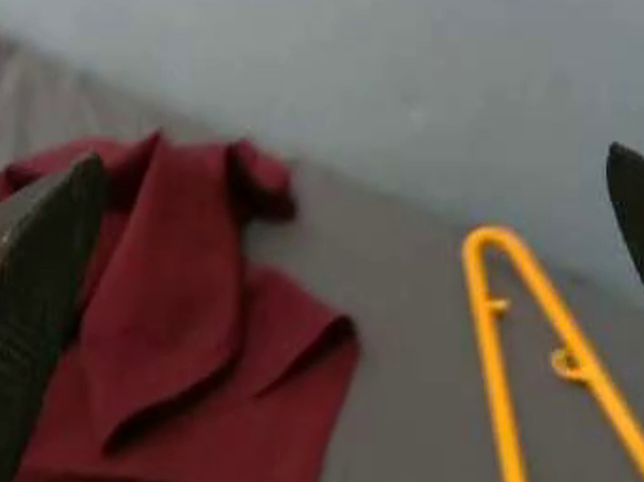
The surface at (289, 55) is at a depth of 49.3 cm.
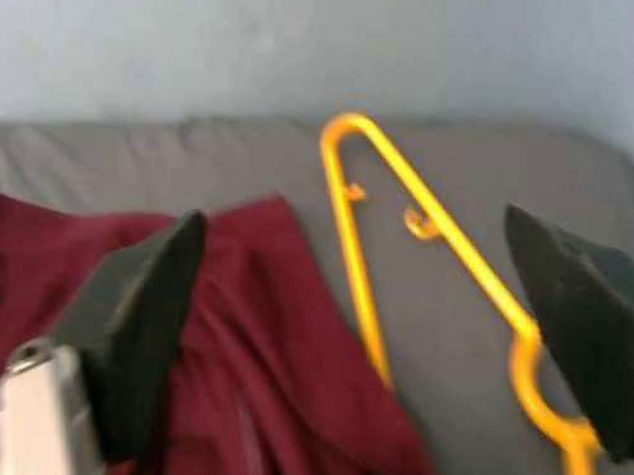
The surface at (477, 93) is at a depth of 40.9 cm.
